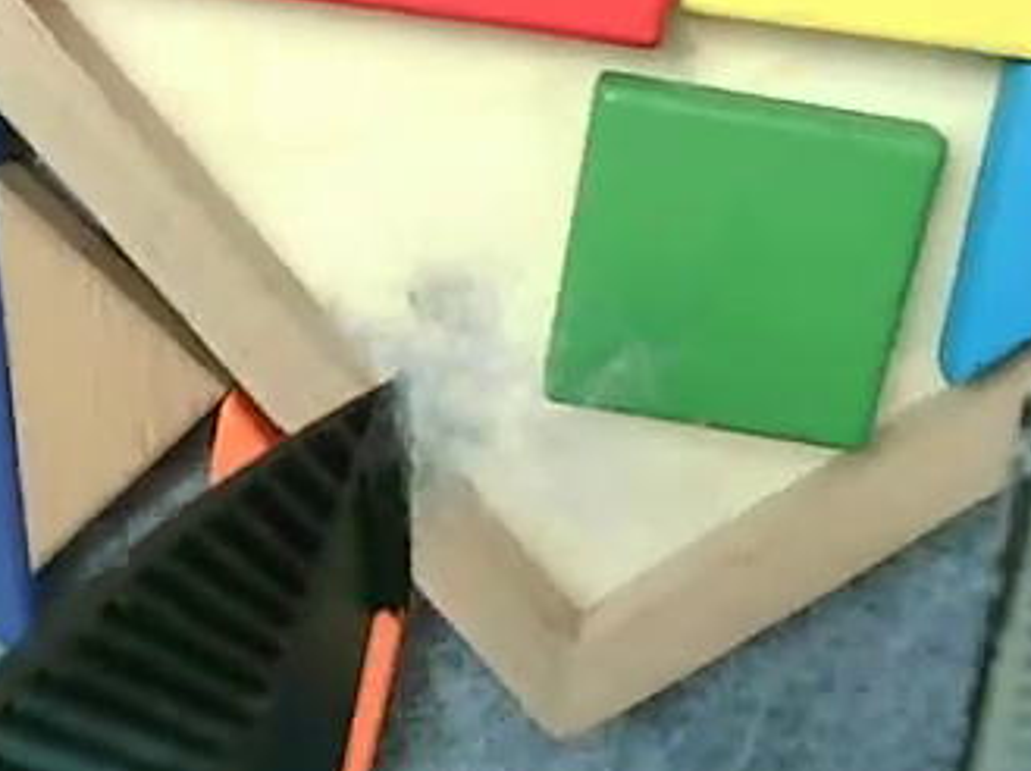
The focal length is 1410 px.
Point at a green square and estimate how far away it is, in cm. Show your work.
Pixel: (747, 258)
Opposite edges: (568, 232), (907, 291)
Size in pixels = sqrt((907 - 568)**2 + (291 - 232)**2) = 344 px
Physical size ~ 3.6 cm
Depth = focal length * physical size / size in pixels = 1410 * 3.6 / 344 = 14.8 cm
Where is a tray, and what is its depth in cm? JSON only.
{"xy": [794, 528], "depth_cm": 15.9}
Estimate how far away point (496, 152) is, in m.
0.151
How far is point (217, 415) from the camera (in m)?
0.166
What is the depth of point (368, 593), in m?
0.121
